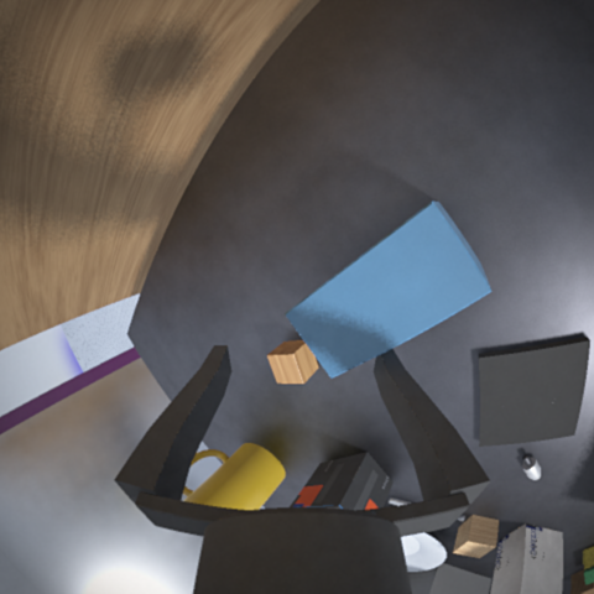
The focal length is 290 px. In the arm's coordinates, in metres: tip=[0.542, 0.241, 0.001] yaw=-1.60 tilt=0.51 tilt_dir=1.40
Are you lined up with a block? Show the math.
Block: pixel (292, 363)
Spot straight below the gripper: (343, 320)
Gap right in the image ≈ -0.026 m
Gap up in the image ≈ -0.031 m
Image right, in the arm's axes = (cos(yaw), sin(yaw)) = (cos(-1.60), sin(-1.60)) = (-0.029, -1.000)
Image up, in the arm's axes = (-sin(yaw), cos(yaw)) = (1.000, -0.029)
Move = gap right × image right + gap up × image up = -0.026 × (-0.029, -1.000) + (-0.031) × (1.000, -0.029) = (-0.030, 0.027) m
Goal = tip + move = (0.542, 0.241) + (-0.030, 0.027) = (0.512, 0.268) m
Length of the move = √((-0.030)² + 0.027²) = 0.040 m
Lined up (within 0.02 m)? 0.040 ≥ 0.02, so no
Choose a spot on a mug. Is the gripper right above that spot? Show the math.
Mug: pixel (239, 479)
Spot straight below the gripper: (343, 320)
Gap right in the image ≈ -0.080 m
Gap up in the image ≈ -0.188 m
Image right, in the arm's axes = (cos(yaw), sin(yaw)) = (cos(-1.60), sin(-1.60)) = (-0.029, -1.000)
Image up, in the arm's axes = (-sin(yaw), cos(yaw)) = (1.000, -0.029)
Move = gap right × image right + gap up × image up = -0.080 × (-0.029, -1.000) + (-0.188) × (1.000, -0.029) = (-0.186, 0.085) m
Goal = tip + move = (0.542, 0.241) + (-0.186, 0.085) = (0.356, 0.326) m
Length of the move = √((-0.186)² + 0.085²) = 0.205 m
Lined up (within 0.02 m)? 0.205 ≥ 0.02, so no
